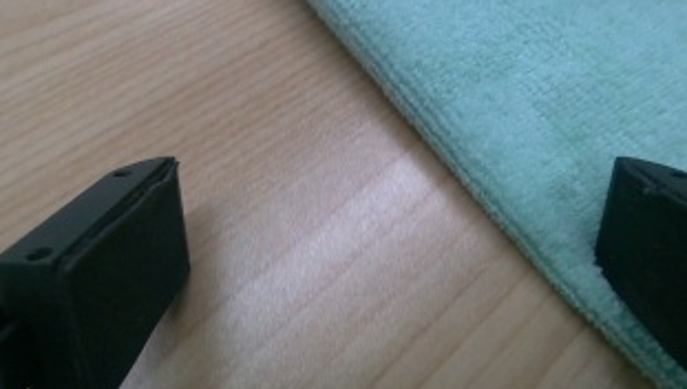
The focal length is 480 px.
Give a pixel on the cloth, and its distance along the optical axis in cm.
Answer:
[612,56], 10.9 cm

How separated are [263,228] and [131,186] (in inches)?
1.27

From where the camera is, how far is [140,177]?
0.265 feet

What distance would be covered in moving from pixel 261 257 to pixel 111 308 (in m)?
0.036

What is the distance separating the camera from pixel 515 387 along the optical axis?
0.091 meters

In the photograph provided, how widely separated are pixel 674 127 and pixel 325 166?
0.078 meters

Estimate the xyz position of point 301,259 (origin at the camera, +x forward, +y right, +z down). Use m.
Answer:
(0.101, -0.009, 0.014)

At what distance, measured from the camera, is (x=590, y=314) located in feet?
0.302

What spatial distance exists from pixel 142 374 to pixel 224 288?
21mm

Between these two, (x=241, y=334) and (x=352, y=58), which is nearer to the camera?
(x=241, y=334)

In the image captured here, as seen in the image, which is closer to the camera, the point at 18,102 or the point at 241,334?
the point at 241,334

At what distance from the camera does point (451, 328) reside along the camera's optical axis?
96 millimetres

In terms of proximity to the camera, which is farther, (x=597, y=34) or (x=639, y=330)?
(x=597, y=34)

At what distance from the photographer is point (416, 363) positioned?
0.306ft

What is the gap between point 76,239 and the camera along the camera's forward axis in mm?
64

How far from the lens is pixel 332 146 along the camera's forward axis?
0.112 meters

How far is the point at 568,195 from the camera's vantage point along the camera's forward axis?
9.5 cm

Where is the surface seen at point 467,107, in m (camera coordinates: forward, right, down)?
(0.101, 0.026, -0.019)
